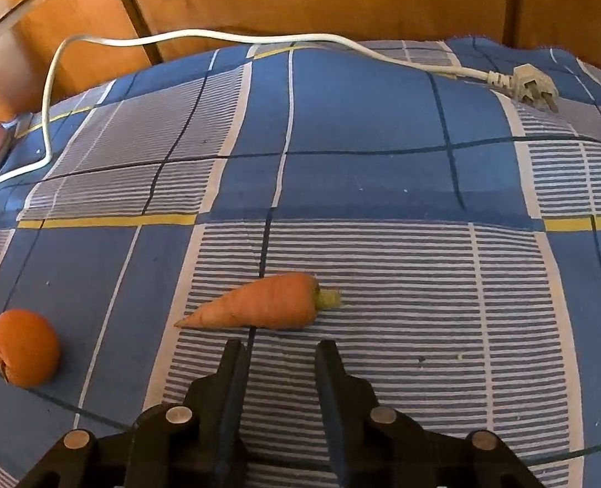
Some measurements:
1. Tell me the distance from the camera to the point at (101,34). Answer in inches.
About 11 inches
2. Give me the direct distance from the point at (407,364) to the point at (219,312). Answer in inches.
About 3 inches
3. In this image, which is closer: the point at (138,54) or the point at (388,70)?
The point at (388,70)
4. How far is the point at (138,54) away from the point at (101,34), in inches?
About 2 inches
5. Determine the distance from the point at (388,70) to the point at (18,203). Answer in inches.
About 12 inches
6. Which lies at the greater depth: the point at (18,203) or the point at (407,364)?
The point at (18,203)
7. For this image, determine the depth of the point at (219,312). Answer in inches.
About 5 inches
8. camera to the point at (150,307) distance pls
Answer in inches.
About 6 inches
